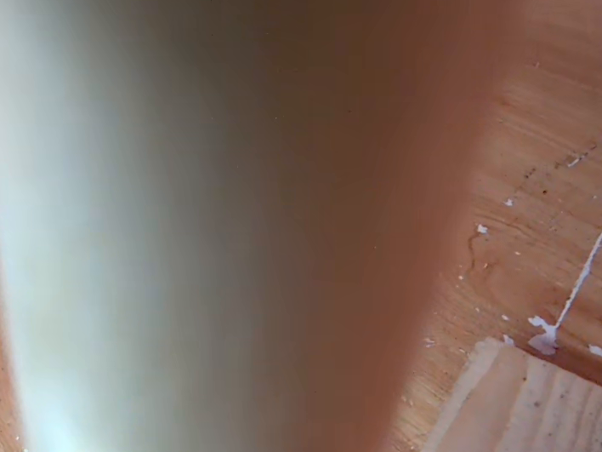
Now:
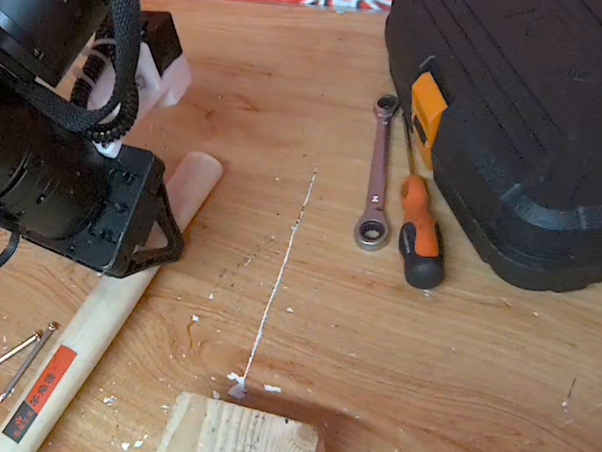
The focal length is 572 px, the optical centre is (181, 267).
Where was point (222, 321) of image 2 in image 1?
[525, 240]
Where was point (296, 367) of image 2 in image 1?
out of view
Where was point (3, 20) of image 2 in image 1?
out of view
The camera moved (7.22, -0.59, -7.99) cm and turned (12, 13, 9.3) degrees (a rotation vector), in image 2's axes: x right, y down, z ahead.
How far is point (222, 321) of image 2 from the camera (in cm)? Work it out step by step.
Same point in image 1: (525, 240)
Lens distortion: small
Without the rotation = (525, 240) rotated by (-12, -13, -9.3) degrees = (369, 317)
Disparity in x = 369 - 222 = 147 px
Pixels from centre = 369 - 181 = 188 px
Depth = (focal length × move right - pixels from centre × move ahead) / disparity = (572 × 7.22 - 188 × (-7.99)) / 147 = (4129.84 - (-1502.12)) / 147 = 5631.96 / 147 = 38.3 cm
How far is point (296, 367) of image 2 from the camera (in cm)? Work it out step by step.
Same point in image 1: out of view, so can't triangulate
Estimated depth ≈ 34.8 cm
